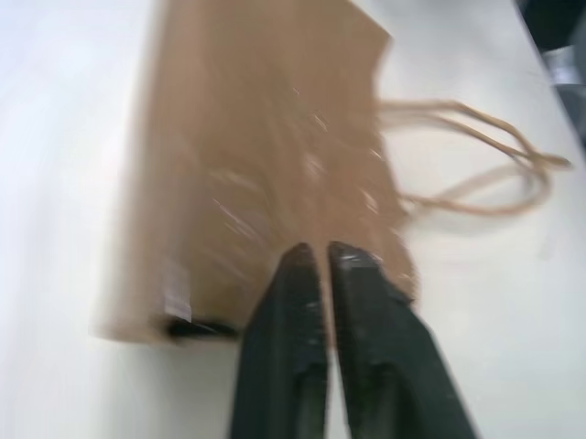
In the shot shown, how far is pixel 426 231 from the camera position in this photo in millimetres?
192

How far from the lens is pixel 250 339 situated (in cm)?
6.8

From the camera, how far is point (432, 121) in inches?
8.86

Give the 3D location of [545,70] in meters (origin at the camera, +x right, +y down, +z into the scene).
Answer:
(0.176, -0.106, 0.248)

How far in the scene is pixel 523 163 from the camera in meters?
0.210

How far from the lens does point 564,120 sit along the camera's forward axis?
224mm

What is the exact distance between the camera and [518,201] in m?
0.200

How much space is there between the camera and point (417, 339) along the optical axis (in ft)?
0.211

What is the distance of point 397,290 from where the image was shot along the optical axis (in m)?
0.074

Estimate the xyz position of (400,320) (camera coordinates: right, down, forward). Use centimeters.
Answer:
(2.0, 1.8, 6.7)

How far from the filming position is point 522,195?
0.660ft

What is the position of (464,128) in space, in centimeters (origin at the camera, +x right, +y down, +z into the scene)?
(10.6, -5.8, 22.1)
